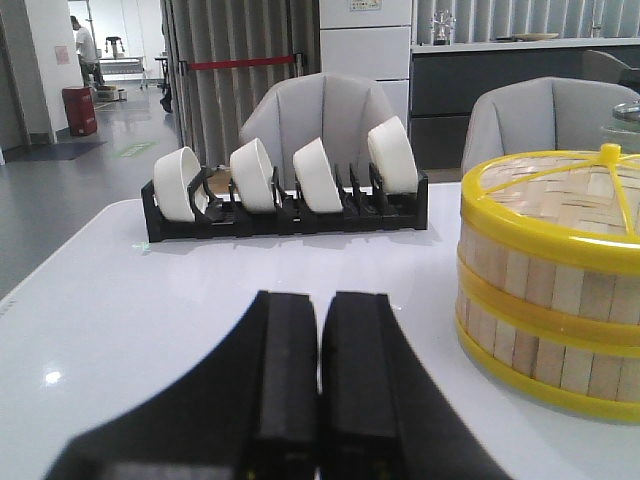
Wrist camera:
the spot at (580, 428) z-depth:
13.8 in
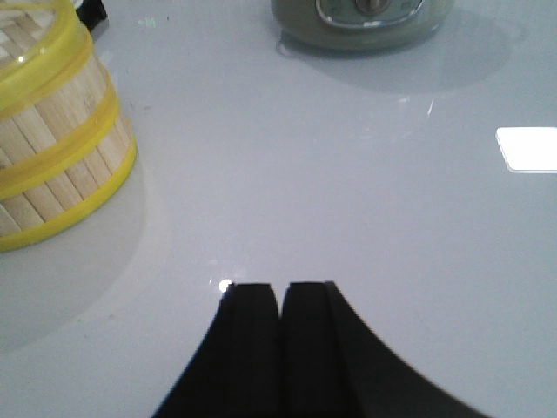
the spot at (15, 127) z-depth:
12.6 in
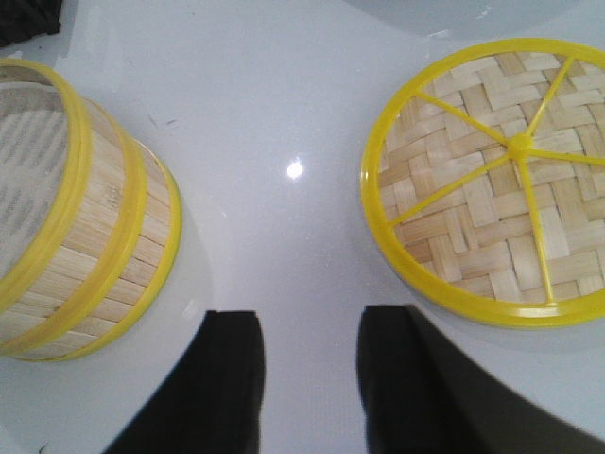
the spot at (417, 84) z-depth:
15.0 in
